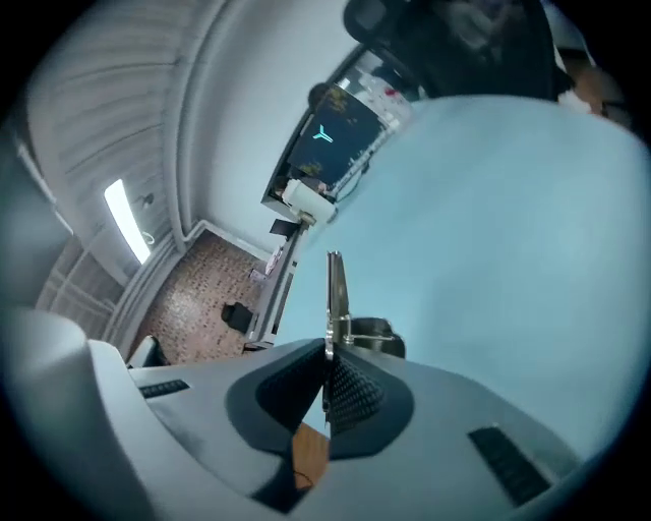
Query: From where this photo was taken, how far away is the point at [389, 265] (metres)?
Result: 0.225 metres
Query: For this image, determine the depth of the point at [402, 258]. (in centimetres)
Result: 20.7 centimetres
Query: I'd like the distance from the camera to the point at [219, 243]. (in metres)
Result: 2.549 metres
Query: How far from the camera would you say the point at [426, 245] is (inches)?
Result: 7.1 inches
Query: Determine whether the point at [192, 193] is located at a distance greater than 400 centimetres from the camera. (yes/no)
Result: No
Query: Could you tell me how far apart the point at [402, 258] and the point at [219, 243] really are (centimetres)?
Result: 317.5 centimetres
